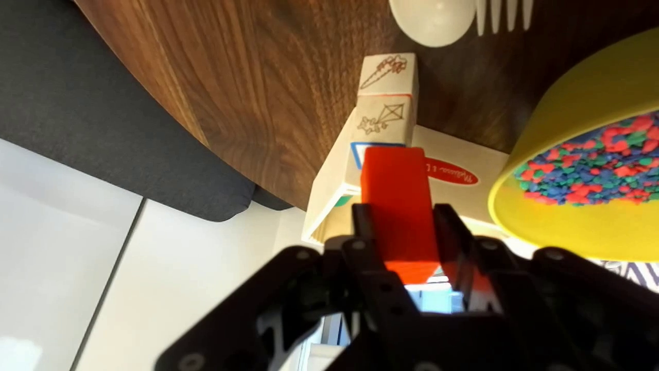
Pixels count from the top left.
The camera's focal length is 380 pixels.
The distance from the camera to point 189,127 is 32.5 centimetres.
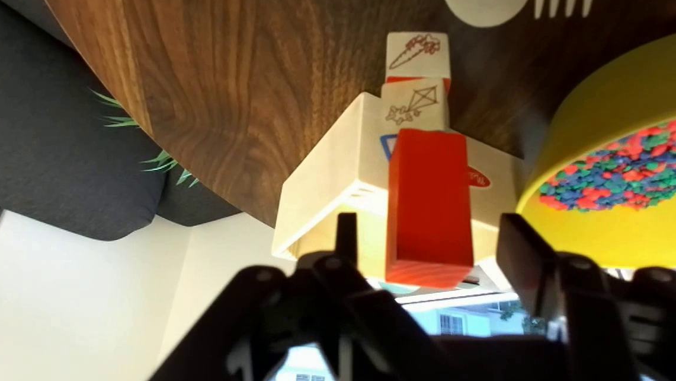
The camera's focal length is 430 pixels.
The distance from the camera to point 572,370 is 7.4 centimetres.
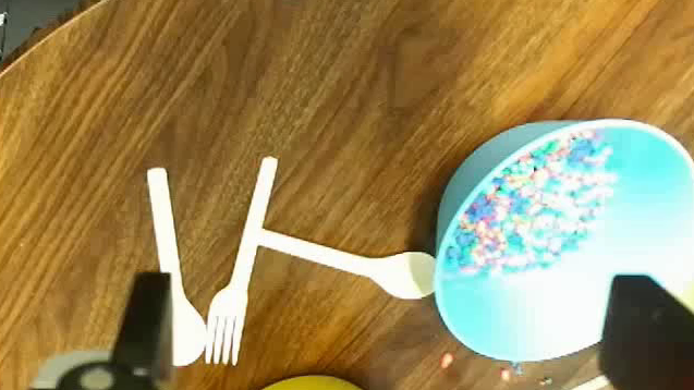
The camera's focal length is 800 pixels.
The distance from the camera to point 344,360 is 59.3 centimetres.
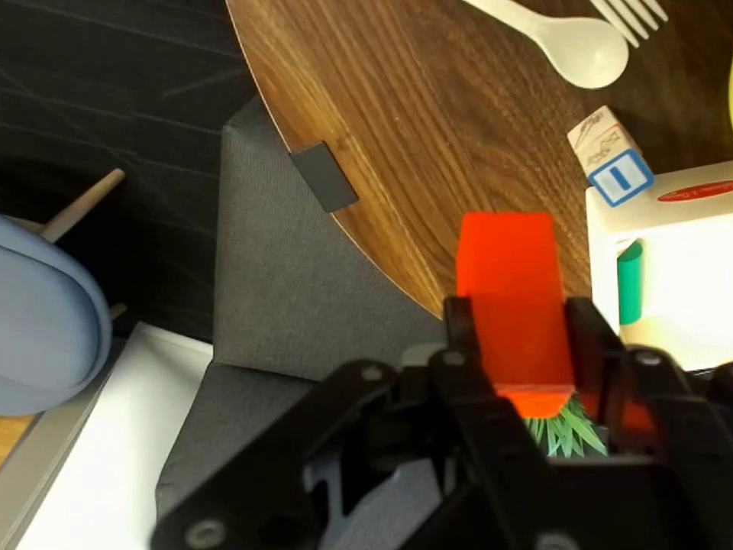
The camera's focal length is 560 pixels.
The distance from the camera to point 575,374 is 15.3 centimetres.
